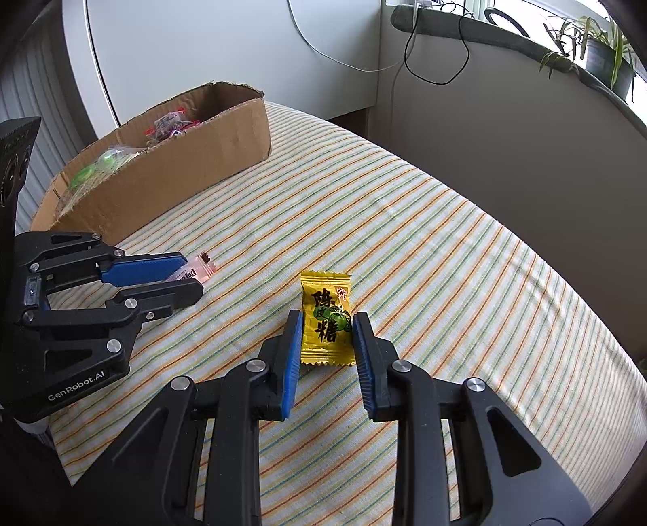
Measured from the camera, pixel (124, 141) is 221 mm away.
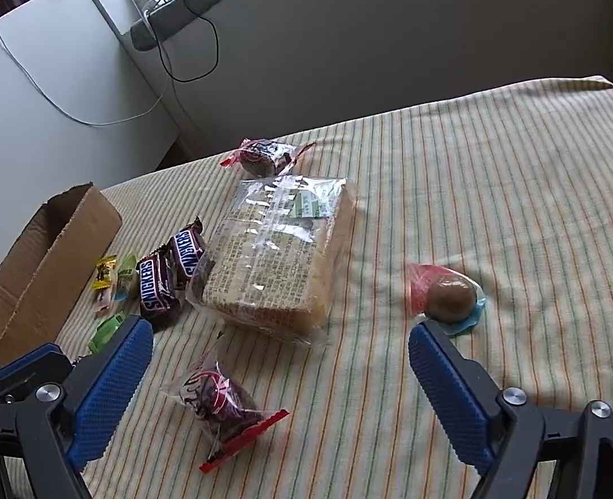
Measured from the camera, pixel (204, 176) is 379 mm away.
